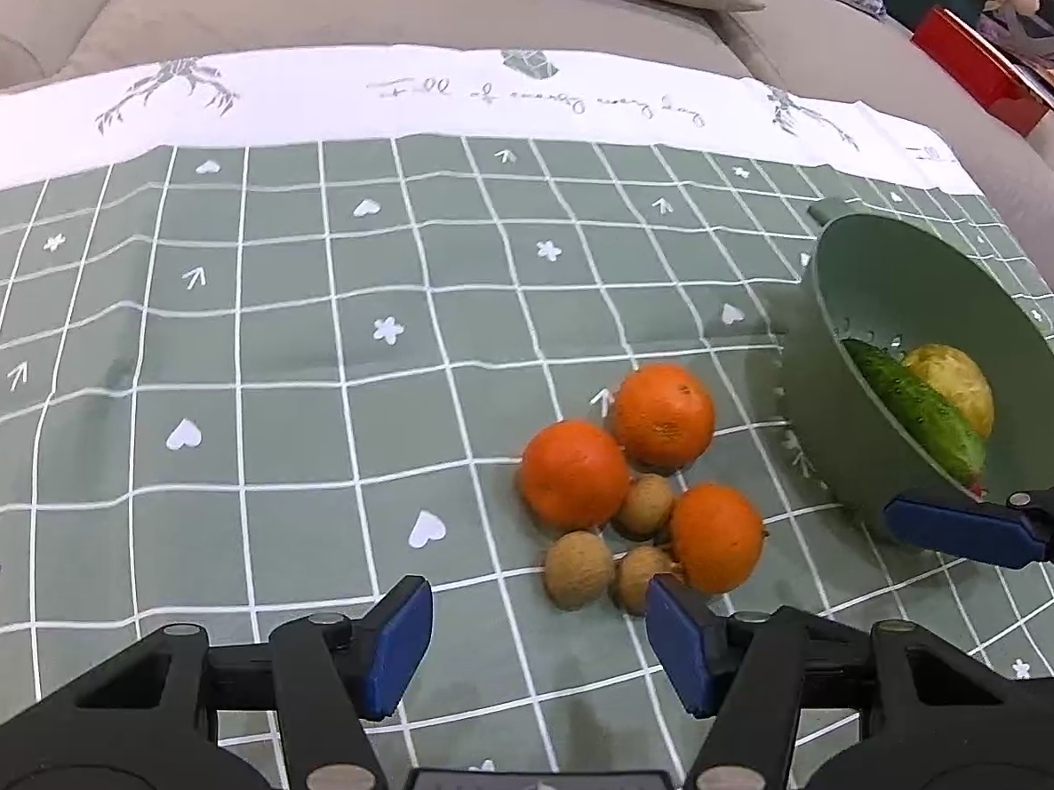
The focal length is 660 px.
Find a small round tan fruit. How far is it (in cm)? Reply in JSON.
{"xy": [577, 562], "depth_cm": 24.1}
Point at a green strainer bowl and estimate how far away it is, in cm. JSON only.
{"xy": [888, 285], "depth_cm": 35.7}
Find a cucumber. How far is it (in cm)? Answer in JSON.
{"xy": [932, 421], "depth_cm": 24.0}
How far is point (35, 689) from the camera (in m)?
0.17
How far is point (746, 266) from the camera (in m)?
0.39
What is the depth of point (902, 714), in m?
0.07
